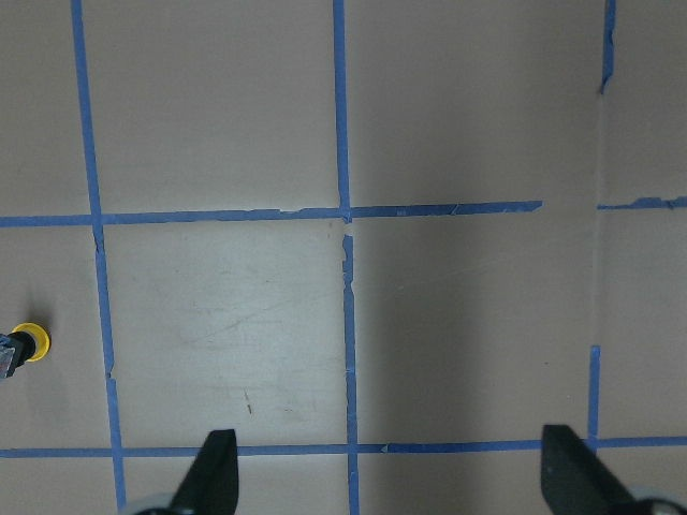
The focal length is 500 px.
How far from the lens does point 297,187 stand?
0.47m

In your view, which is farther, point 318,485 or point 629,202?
point 318,485

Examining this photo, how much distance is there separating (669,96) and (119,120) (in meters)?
0.51

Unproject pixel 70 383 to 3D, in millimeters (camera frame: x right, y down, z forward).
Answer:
(-283, 129, 504)

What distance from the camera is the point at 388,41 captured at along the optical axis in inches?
17.79

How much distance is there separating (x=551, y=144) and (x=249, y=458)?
0.43 metres

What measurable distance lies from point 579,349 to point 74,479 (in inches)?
21.04

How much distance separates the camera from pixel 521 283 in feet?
1.58

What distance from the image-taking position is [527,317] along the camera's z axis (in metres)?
0.48

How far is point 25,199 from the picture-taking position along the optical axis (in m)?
0.48

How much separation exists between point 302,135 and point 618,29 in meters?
0.30

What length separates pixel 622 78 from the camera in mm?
452

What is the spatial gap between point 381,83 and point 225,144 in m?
0.16

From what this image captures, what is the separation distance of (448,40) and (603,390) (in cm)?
37.1

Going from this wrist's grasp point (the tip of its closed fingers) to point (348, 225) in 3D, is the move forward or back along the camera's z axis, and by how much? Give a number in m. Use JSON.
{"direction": "forward", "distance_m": 0.316}

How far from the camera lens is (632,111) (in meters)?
0.46

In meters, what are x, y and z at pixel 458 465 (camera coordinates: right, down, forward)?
(0.113, 0.213, 0.508)

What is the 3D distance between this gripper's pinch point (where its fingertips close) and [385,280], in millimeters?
325

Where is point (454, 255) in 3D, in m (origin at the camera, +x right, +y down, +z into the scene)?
(0.102, -0.001, 0.478)

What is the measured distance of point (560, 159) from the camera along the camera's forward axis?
0.46m

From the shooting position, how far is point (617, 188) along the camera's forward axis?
1.529 ft

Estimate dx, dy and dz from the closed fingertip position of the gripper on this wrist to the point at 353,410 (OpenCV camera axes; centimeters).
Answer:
(-0.6, 9.7, 34.1)

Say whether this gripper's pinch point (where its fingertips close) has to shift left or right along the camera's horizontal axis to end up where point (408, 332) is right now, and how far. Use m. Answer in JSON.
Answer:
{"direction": "right", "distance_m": 0.047}

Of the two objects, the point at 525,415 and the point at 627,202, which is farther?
the point at 525,415
